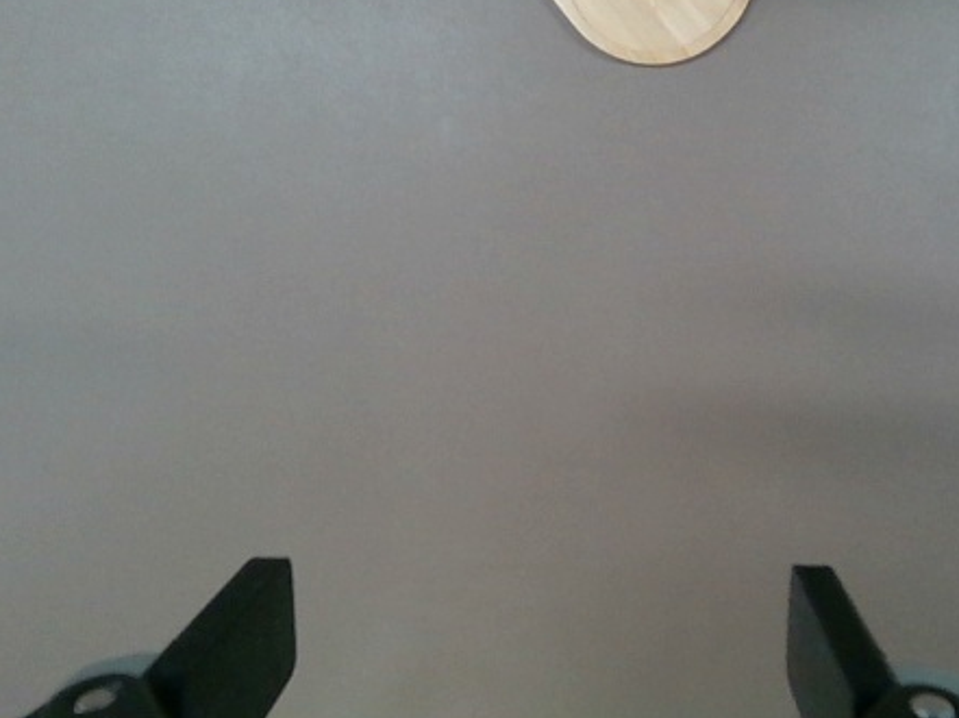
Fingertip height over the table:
0.442 m.
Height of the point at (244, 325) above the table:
0.000 m.
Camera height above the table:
0.593 m.
